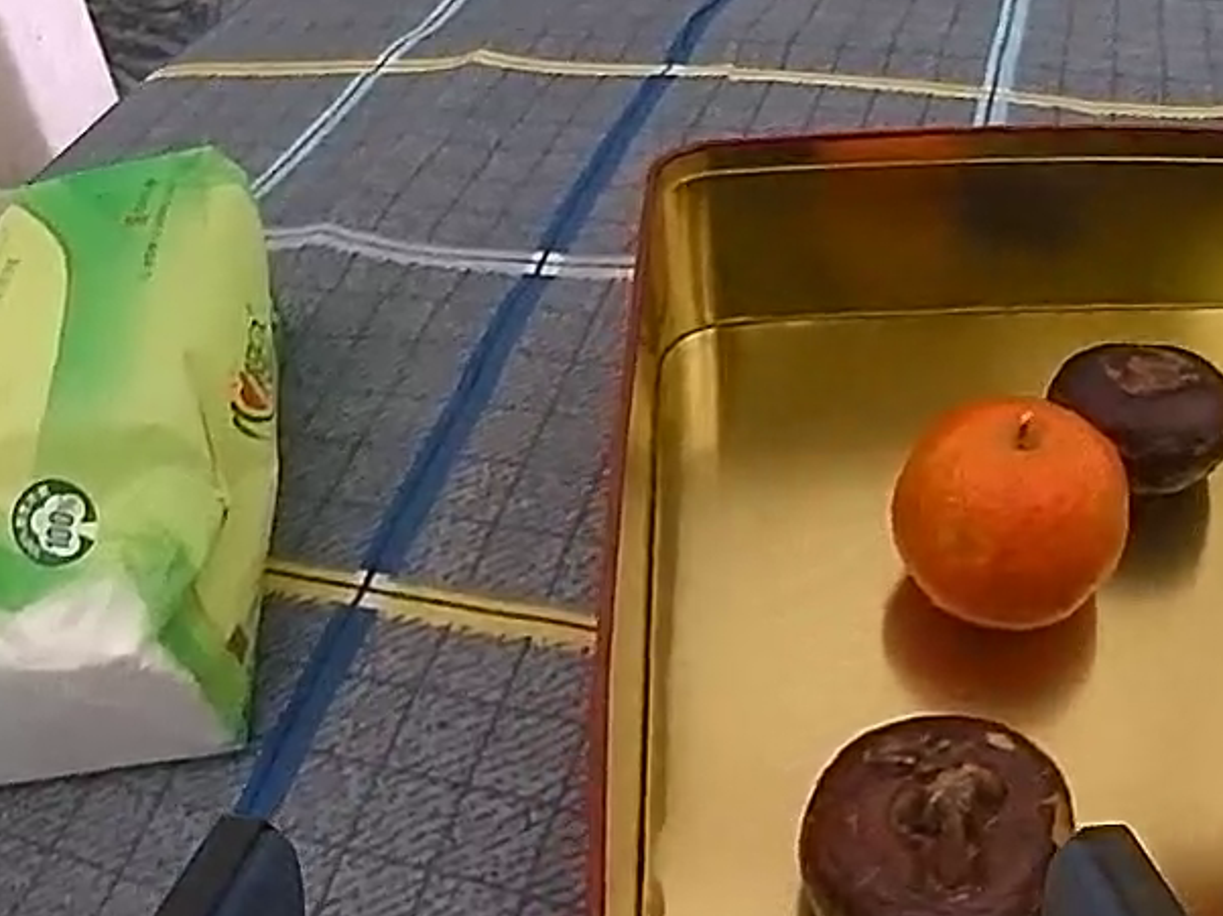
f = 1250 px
If x-coordinates increased from the right edge toward the left edge, would the green packet at column 3, row 547 have a higher x-coordinate than the orange fruit at column 1006, row 510? -> yes
Suppose the lens faces south horizontally: is the green packet at column 3, row 547 more to the east or west of the image centre? -> east
Would panning the wrist camera slightly left bring the orange fruit at column 1006, row 510 nearer the image centre? -> no
